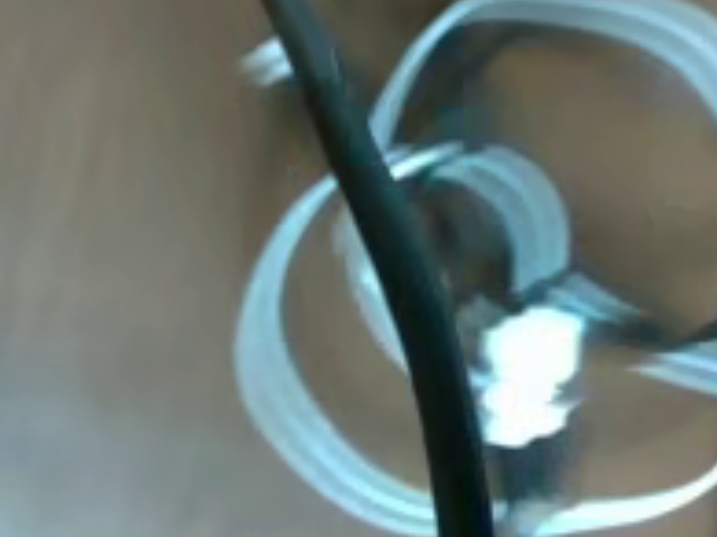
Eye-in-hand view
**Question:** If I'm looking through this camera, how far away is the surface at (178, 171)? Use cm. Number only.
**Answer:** 29.9

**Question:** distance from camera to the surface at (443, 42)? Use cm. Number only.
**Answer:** 31.7

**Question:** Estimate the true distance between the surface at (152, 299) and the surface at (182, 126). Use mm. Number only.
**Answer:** 43

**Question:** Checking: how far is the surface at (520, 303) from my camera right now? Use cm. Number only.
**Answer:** 31.4

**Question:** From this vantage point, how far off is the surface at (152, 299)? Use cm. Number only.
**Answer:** 29.5

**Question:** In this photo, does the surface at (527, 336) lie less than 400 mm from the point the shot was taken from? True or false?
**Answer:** true

